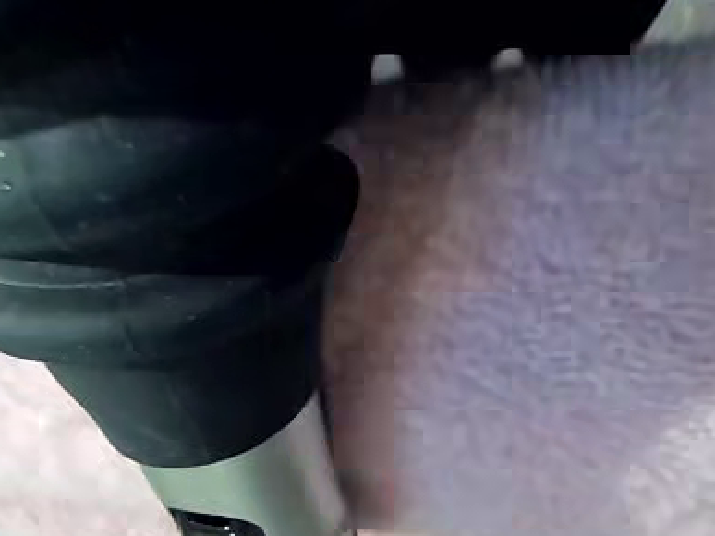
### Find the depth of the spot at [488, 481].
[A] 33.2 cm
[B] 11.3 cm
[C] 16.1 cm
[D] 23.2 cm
[B] 11.3 cm

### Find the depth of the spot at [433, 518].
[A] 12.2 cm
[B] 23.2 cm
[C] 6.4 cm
[A] 12.2 cm

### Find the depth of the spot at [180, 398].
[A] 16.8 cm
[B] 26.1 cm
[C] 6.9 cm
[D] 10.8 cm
[C] 6.9 cm

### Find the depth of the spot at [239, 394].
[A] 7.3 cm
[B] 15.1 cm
[A] 7.3 cm

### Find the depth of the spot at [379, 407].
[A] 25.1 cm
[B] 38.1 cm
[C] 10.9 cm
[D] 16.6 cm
[C] 10.9 cm

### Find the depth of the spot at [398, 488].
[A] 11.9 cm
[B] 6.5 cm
[A] 11.9 cm

